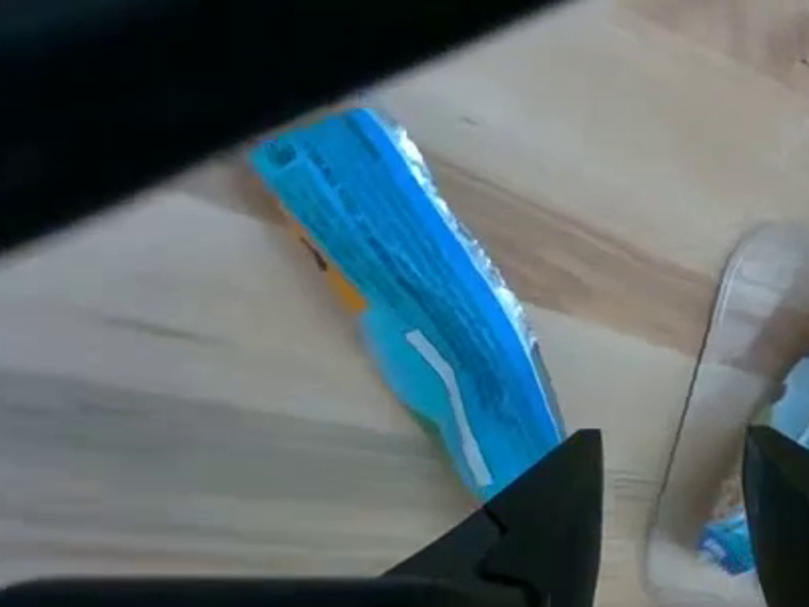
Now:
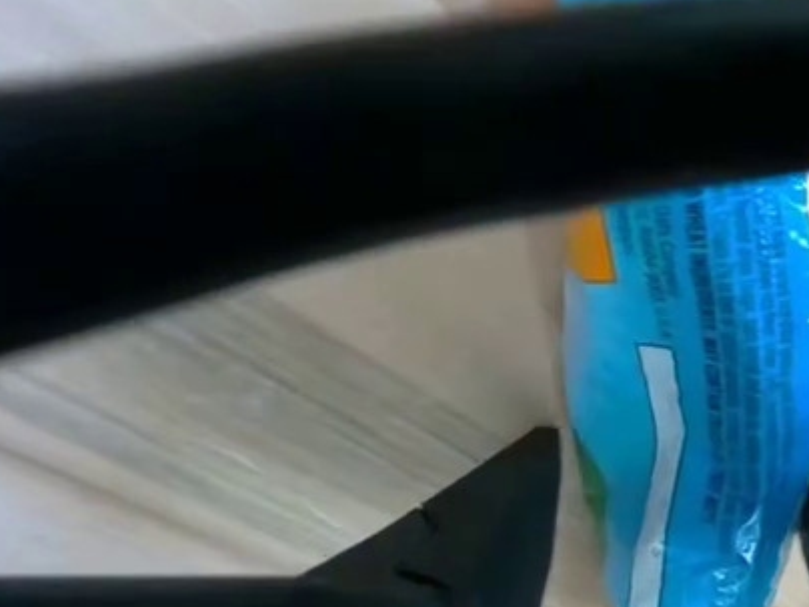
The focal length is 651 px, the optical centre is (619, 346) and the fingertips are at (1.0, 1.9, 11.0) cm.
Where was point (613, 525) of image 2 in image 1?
[449, 444]
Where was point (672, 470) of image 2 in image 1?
[457, 393]
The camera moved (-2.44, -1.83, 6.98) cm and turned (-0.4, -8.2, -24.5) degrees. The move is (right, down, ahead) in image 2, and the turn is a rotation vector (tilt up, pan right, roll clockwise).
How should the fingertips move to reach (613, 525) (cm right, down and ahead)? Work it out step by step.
Match in image 1: (449, 444)
Lens distortion: small
Corrected for the turn = (449, 444) rotated by (0.4, 8.2, 24.5) degrees = (520, 379)
Disparity in y = 379 − 525 = -146 px
Pixels from centre = 379 − 346 = 33 px
Depth = (focal length × move down − pixels from centre × move ahead) / disparity = (651 × (-1.83) − 33 × 6.98) / (-146) = (-1191.33 − 230.34) / (-146) = -1421.67 / (-146) = 9.7 cm
Right of the camera = (x − centre x) × depth / focal length = (613 − 619) × 9.7 / 651 = -0.1 cm
Down from the camera = (y − centre y) × depth / focal length = (525 − 346) × 9.7 / 651 = 2.7 cm
From the fingertips = (right, down, depth) − fingertips = (-0.1, 2.7, 9.7) − (1.0, 1.9, 11.0) = (-1.1, 0.8, -1.3) cm
Between the fingers? yes
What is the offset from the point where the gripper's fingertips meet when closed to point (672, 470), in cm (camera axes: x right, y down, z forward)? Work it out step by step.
Match in image 1: (457, 393)
Lens distortion: small
Corrected for the turn = (457, 393) rotated by (0.4, 8.2, 24.5) degrees = (547, 337)
Disparity in y = 337 − 470 = -133 px
Pixels from centre = 337 − 346 = -9 px
Depth = (focal length × move down − pixels from centre × move ahead) / disparity = (651 × (-1.83) − (-9) × 6.98) / (-133) = (-1191.33 − (-62.82)) / (-133) = -1128.51 / (-133) = 8.5 cm
Right of the camera = (x − centre x) × depth / focal length = (672 − 619) × 8.5 / 651 = 0.7 cm
Down from the camera = (y − centre y) × depth / focal length = (470 − 346) × 8.5 / 651 = 1.6 cm
From the fingertips = (right, down, depth) − fingertips = (0.7, 1.6, 8.5) − (1.0, 1.9, 11.0) = (-0.3, -0.3, -2.5) cm
Between the fingers? maybe
